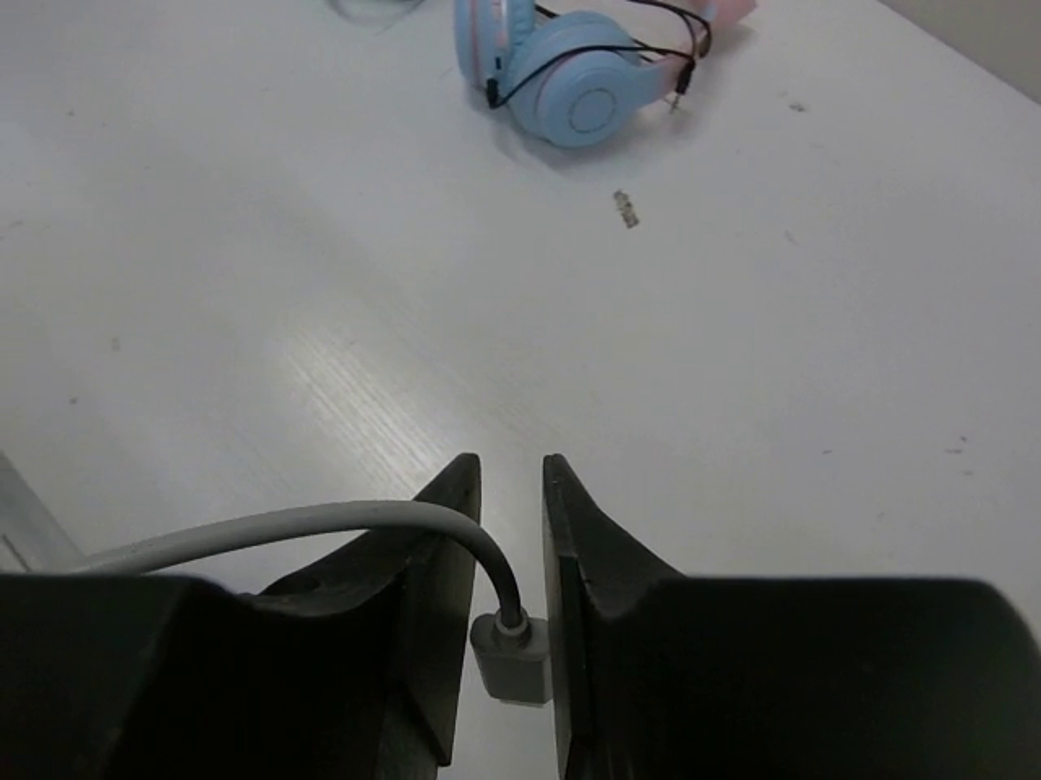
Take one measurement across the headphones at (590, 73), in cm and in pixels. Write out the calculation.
Actual size ≈ 15.5 cm
Edges: (462, 73), (692, 73)
Size in the image = 692 − 462 = 230 px
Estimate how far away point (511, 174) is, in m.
0.44
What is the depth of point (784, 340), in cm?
40.9
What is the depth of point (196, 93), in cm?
45.6
